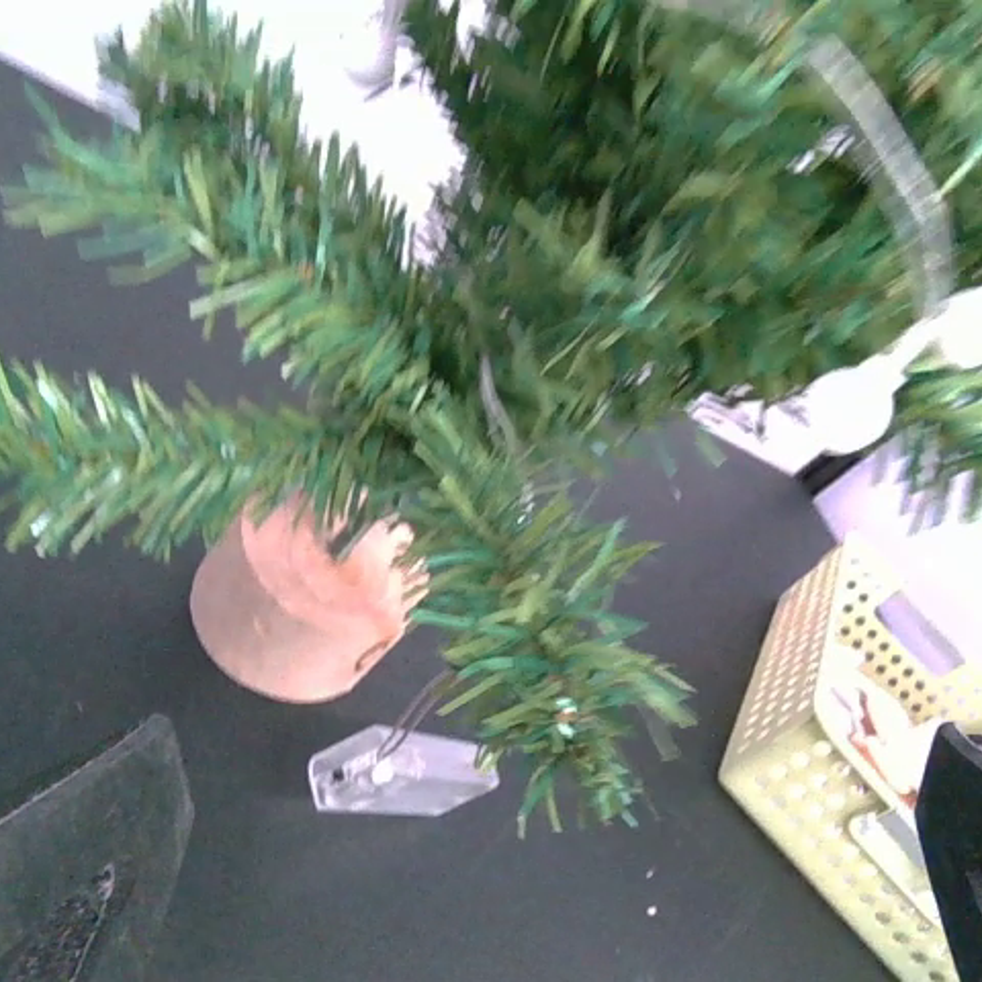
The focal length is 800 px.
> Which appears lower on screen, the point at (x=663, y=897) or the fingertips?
the point at (x=663, y=897)
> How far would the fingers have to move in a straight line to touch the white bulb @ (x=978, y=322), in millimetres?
~130 mm
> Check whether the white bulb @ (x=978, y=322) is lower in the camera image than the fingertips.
no
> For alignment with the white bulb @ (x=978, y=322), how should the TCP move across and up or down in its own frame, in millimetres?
86 mm right and 33 mm up
